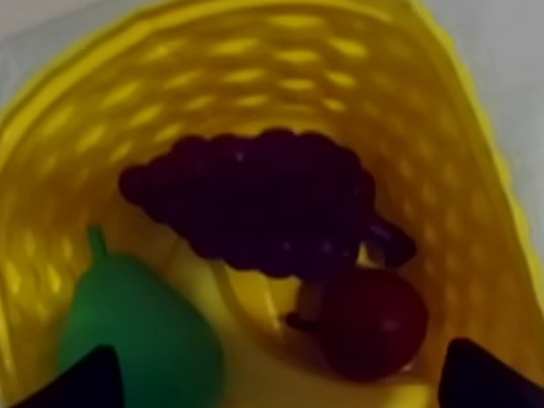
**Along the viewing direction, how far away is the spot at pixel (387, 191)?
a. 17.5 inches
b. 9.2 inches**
b.

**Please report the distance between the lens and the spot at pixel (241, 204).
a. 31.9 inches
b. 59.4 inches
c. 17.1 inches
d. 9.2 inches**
d.

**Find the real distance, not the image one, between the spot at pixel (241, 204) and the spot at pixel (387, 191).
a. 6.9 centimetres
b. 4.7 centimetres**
a.

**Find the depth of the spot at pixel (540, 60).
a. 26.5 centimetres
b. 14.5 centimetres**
a.

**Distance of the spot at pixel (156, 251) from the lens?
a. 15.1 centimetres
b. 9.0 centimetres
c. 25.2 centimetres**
c.

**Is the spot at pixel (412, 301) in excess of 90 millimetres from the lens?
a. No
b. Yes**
b.

